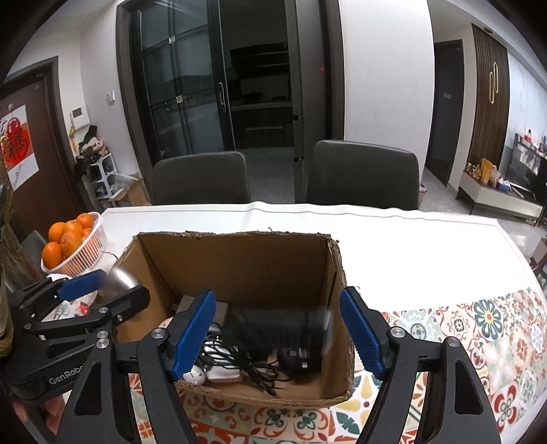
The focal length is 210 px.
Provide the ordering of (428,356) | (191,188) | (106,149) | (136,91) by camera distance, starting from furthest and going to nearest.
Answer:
(106,149), (136,91), (191,188), (428,356)

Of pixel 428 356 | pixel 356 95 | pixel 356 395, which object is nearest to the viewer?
pixel 428 356

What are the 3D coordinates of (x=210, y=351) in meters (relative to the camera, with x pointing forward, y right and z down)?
(0.221, -0.082, 0.142)

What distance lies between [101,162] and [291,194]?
1.80 meters

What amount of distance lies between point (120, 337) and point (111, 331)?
14.2cm

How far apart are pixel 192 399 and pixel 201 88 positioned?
1553mm

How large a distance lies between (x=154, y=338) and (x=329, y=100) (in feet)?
4.65

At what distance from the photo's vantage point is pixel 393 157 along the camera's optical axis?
57.0 cm

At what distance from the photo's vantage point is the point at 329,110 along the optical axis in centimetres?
116.5

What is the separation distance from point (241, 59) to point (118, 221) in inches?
124.46

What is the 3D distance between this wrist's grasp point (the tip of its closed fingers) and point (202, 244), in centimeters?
12.3

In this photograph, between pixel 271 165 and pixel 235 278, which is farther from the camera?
pixel 271 165

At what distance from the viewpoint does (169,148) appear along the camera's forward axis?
142.5 cm

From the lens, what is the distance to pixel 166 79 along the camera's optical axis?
3.427 feet

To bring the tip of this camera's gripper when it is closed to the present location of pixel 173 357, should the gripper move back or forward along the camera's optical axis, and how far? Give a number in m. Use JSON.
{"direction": "back", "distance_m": 0.065}

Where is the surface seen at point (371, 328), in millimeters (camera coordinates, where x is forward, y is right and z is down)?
(78, 41, 40)

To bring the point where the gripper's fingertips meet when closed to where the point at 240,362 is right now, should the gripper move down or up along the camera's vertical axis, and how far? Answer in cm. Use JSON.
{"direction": "down", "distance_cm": 11.5}

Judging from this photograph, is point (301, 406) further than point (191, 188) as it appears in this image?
No

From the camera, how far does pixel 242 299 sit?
27.8cm

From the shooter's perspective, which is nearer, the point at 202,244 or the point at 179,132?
the point at 202,244

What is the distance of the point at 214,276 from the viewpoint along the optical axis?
0.25 metres

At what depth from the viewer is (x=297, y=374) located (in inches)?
8.57

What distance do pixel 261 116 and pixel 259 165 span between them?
869 mm

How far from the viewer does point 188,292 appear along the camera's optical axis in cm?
28.7

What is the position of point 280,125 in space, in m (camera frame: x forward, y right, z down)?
(2.849, 0.051, -1.649)

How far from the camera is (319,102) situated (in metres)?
1.18

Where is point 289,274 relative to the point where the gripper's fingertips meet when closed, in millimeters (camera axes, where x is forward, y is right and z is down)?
(104, 13, 8)
